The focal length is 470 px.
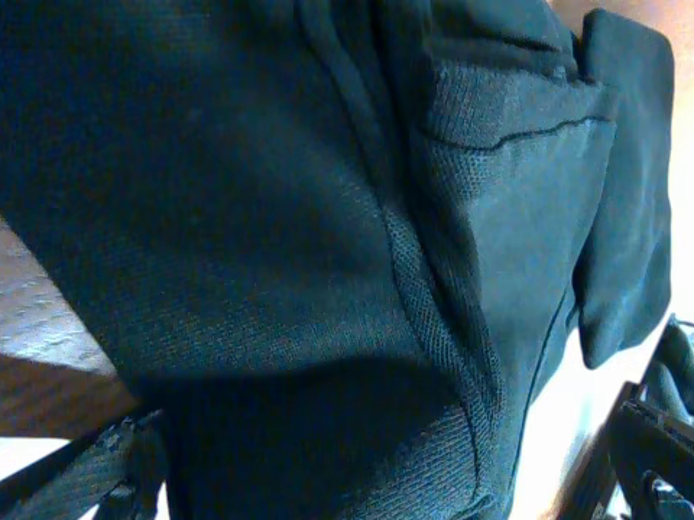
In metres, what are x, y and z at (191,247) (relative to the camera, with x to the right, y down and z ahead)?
(-0.028, -0.002, 0.089)

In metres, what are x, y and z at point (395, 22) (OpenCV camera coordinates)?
(0.012, -0.058, 0.114)

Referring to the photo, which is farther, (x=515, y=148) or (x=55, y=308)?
(x=515, y=148)

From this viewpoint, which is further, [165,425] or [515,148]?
[515,148]

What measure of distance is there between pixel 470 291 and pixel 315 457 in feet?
0.19

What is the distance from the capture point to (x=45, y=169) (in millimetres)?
78

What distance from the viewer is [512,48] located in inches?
5.83

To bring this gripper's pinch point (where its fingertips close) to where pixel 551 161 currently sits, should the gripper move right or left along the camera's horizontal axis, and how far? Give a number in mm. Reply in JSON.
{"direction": "right", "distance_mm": 62}

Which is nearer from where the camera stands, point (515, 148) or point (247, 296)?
point (247, 296)

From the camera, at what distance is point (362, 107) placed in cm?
11.2

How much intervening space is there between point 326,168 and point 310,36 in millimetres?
30

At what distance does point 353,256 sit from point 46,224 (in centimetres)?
5.8

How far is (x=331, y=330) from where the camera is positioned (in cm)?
10.6

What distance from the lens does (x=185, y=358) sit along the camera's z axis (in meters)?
0.09

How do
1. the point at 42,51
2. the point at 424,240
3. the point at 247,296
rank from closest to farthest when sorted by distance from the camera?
the point at 42,51 → the point at 247,296 → the point at 424,240

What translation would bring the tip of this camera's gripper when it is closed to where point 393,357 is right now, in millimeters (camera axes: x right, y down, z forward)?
(4, -10, 20)

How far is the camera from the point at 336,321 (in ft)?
0.35

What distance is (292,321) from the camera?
10.1 cm

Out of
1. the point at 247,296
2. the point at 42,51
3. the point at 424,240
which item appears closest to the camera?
the point at 42,51

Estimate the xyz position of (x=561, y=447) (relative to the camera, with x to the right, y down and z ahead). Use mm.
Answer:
(162, 142, 339)

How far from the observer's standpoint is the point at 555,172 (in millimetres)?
161

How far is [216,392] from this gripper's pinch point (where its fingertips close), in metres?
0.04

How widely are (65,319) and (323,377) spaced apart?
0.166 ft

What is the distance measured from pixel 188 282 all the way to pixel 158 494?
0.04 metres

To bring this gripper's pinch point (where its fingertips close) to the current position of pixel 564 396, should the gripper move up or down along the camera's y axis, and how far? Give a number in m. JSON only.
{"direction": "down", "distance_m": 0.063}

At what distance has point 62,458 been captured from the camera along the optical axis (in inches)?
2.82

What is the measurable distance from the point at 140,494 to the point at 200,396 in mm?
20
